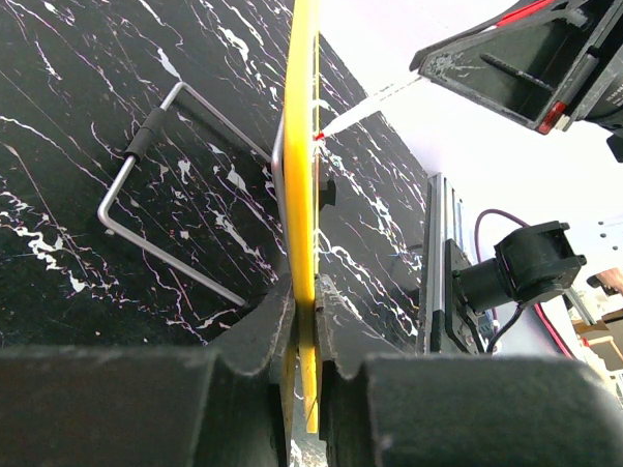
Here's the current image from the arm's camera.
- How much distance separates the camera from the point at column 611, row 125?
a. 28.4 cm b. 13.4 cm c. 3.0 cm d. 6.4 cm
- a. 28.4 cm
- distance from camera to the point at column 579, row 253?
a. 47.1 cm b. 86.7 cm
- a. 47.1 cm
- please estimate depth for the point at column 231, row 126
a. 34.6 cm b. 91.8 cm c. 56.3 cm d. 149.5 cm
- a. 34.6 cm
